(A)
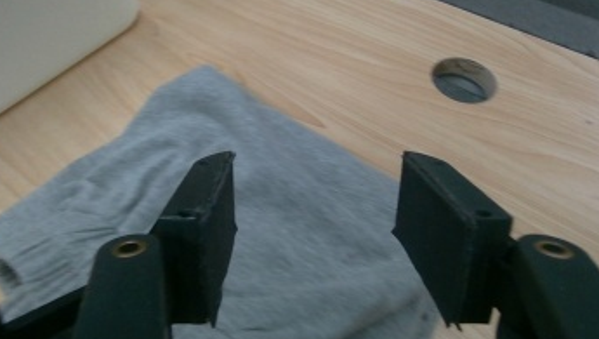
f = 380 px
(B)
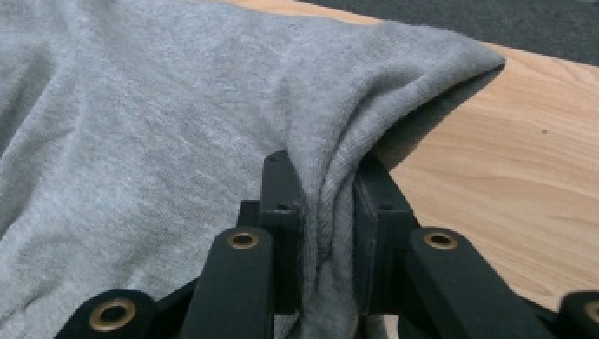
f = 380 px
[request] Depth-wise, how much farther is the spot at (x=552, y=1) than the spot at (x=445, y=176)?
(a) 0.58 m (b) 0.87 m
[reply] b
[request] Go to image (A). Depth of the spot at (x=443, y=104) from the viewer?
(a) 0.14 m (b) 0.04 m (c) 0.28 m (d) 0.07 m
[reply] c
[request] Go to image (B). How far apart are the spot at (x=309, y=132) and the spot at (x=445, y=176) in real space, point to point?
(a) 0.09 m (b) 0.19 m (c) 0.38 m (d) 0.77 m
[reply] b
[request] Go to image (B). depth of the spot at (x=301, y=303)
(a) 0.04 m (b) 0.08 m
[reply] b
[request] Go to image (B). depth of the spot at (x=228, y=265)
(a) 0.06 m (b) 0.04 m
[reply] a
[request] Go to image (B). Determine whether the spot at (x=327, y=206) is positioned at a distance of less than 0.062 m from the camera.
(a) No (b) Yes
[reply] a
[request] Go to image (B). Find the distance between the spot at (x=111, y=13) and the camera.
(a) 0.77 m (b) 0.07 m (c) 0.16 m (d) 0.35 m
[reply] c
